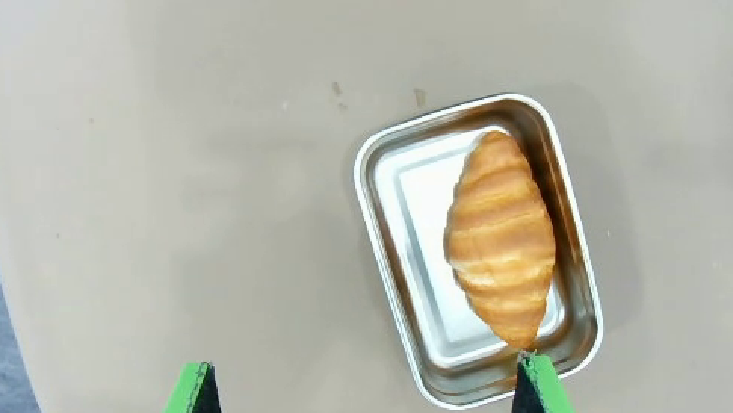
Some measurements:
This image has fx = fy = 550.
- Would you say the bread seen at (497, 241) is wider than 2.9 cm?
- Yes.
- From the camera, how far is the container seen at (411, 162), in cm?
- Measured from the camera, the container seen at (411, 162) is 36.8 cm away.
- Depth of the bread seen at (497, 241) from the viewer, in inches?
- From the lens, the bread seen at (497, 241) is about 13.0 in away.
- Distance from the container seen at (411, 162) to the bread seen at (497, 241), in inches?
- A string stretched from the bread seen at (497, 241) to the container seen at (411, 162) would measure 3.2 in.
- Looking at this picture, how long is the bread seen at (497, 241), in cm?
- The real-world length of the bread seen at (497, 241) comes to approximately 11.6 cm.
